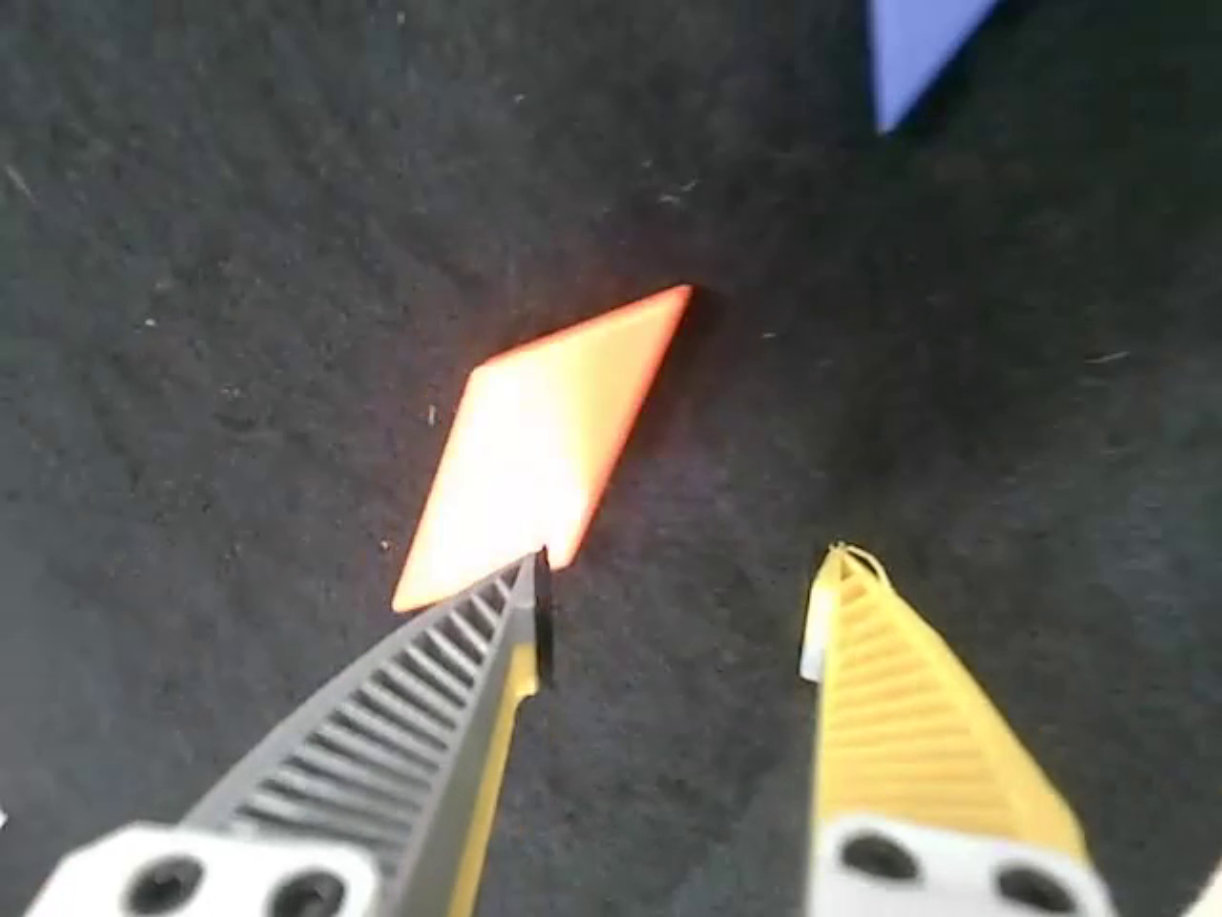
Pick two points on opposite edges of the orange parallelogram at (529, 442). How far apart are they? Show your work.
Actual size ≈ 2.9 cm
Edge pixels: (457, 410), (607, 478)
Size in pixels = √((607 − 457)² + (478 − 410)²) = 165 px
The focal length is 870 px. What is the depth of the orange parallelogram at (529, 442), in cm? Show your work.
Depth = focal length × actual size ÷ size in pixels = 870 × 2.9 ÷ 165 = 15.3 cm
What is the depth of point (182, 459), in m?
0.17
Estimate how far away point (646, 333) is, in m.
0.14
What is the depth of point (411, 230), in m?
0.14
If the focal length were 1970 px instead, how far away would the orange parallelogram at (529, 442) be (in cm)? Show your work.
Depth = focal length × actual size ÷ size in pixels = 1970 × 2.9 ÷ 165 = 34.6 cm
